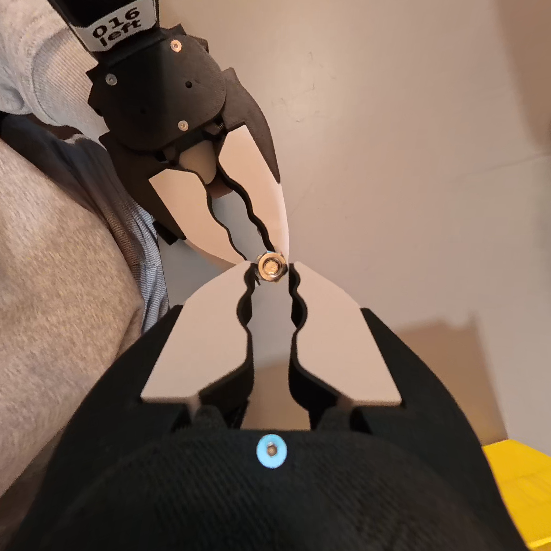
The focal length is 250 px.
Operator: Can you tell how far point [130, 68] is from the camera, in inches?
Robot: About 5.5 inches.
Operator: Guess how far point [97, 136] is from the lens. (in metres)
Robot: About 0.209 metres.
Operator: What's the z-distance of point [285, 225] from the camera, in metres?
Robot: About 0.168 metres.
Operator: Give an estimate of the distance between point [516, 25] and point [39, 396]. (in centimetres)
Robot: About 62.5 centimetres.
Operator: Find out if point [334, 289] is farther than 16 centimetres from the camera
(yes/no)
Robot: No.
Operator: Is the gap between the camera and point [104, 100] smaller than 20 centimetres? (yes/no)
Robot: Yes.
